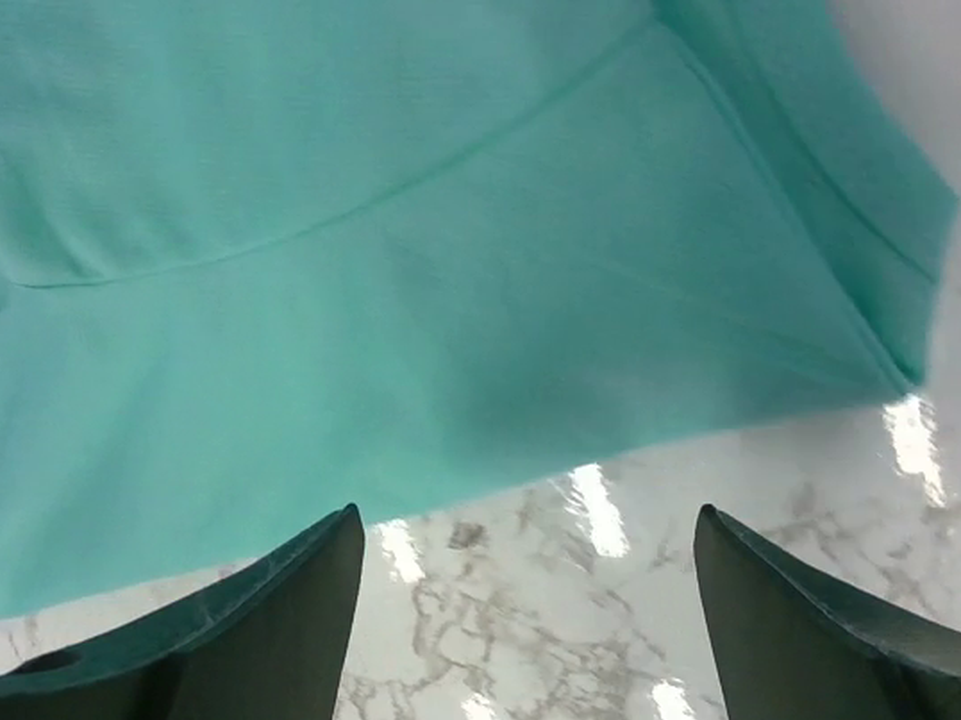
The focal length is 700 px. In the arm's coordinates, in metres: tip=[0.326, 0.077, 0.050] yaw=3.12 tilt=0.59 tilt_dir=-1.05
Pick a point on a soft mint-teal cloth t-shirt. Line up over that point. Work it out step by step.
Soft mint-teal cloth t-shirt: pixel (399, 258)
Spot straight below the gripper: (576, 460)
Gap right in the image ≈ -0.046 m
Gap up in the image ≈ 0.051 m
Image right, in the arm's axes = (cos(yaw), sin(yaw)) = (cos(3.12), sin(3.12)) = (-1.000, 0.022)
Image up, in the arm's axes = (-sin(yaw), cos(yaw)) = (-0.022, -1.000)
Move = gap right * image right + gap up * image up = -0.046 * (-1.000, 0.022) + 0.051 * (-0.022, -1.000) = (0.045, -0.052) m
Goal = tip + move = (0.326, 0.077) + (0.045, -0.052) = (0.371, 0.025) m
Distance to move = sqrt(0.045^2 + (-0.052)^2) = 0.069 m
Lined up before moving (within 0.02 m)? 0.069 >= 0.02, so no
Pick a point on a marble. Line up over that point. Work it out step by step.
Marble: pixel (529, 701)
Spot straight below the gripper: (576, 460)
Gap right in the image ≈ -0.015 m
Gap up in the image ≈ -0.086 m
Image right, in the arm's axes = (cos(yaw), sin(yaw)) = (cos(3.12), sin(3.12)) = (-1.000, 0.022)
Image up, in the arm's axes = (-sin(yaw), cos(yaw)) = (-0.022, -1.000)
Move = gap right * image right + gap up * image up = -0.015 * (-1.000, 0.022) + (-0.086) * (-0.022, -1.000) = (0.017, 0.086) m
Goal = tip + move = (0.326, 0.077) + (0.017, 0.086) = (0.343, 0.163) m
Distance to move = sqrt(0.017^2 + 0.086^2) = 0.088 m
Lined up before moving (within 0.02 m)? 0.088 >= 0.02, so no
